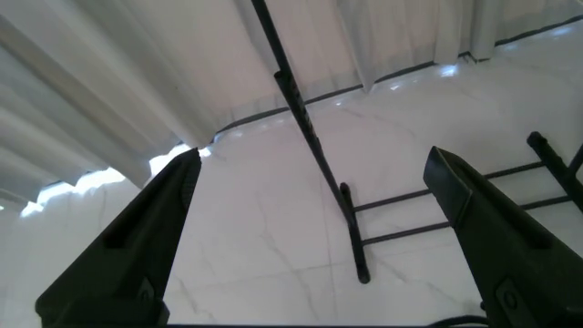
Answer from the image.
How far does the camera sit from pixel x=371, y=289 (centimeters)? 100.4 centimeters
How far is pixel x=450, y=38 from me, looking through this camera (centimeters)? 135.3 centimeters
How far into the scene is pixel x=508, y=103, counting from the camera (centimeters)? 123.3 centimeters
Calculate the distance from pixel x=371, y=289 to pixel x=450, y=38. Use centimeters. 115.6 centimeters
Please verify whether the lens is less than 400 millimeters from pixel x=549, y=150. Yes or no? no
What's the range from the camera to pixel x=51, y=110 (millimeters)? 1430 millimeters
